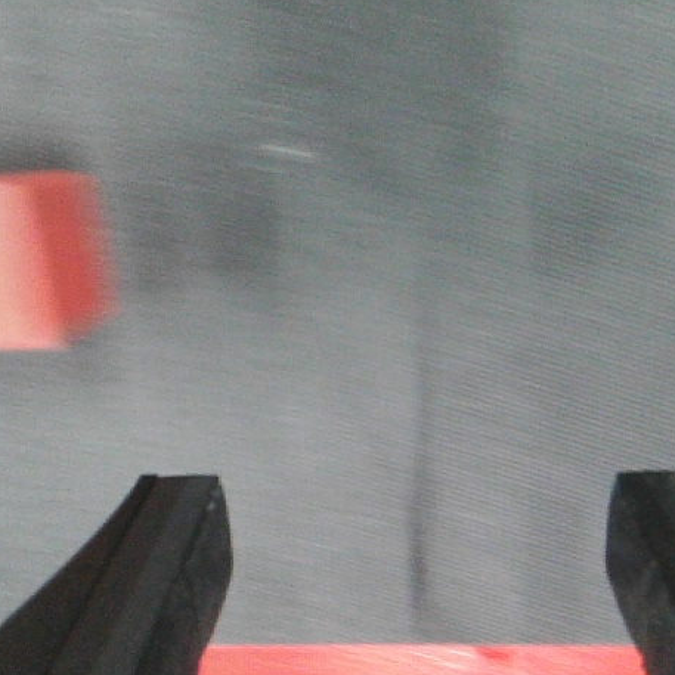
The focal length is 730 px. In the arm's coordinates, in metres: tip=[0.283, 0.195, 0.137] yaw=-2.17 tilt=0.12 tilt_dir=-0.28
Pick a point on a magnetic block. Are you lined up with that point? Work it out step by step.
Magnetic block: at (19, 262)
Going straight down, the gripper lands at: (417, 367)
Offset right in the image ≈ -0.080 m
Offset up in the image ≈ 0.032 m
Image right, in the arm's axes = (cos(yaw), sin(yaw)) = (cos(-2.17), sin(-2.17)) = (-0.564, -0.826)
Image up, in the arm's axes = (-sin(yaw), cos(yaw)) = (0.826, -0.564)
Move = offset right × image right + offset up × image up = -0.080 × (-0.564, -0.826) + 0.032 × (0.826, -0.564) = (0.072, 0.048) m
Target = tip + move = (0.283, 0.195) + (0.072, 0.048) = (0.355, 0.243) m
Length of the move = √(0.072² + 0.048²) = 0.087 m
Lined up (within 0.02 m)? 0.087 ≥ 0.02, so no
